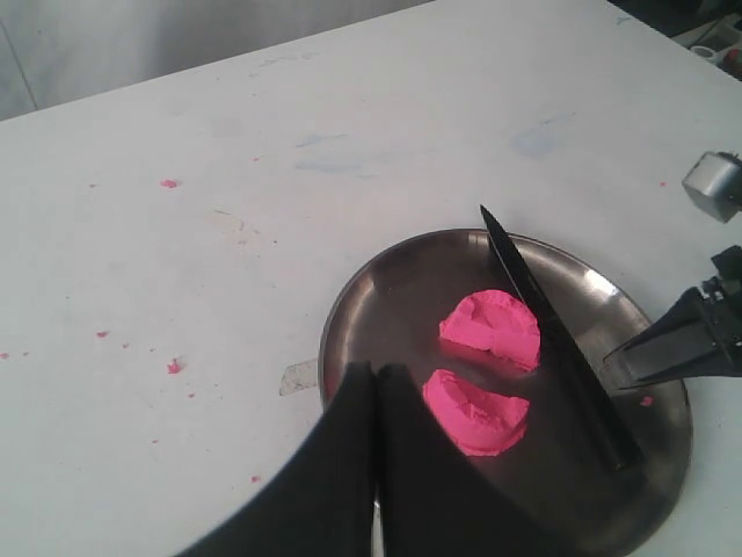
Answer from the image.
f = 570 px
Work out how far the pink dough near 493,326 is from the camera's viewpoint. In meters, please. 0.426 m.
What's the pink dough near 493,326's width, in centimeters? 6.5 cm.
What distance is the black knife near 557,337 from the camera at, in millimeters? 419 mm.
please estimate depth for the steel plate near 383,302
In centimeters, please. 46.0 cm.
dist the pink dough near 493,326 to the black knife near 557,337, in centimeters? 4.6 cm.
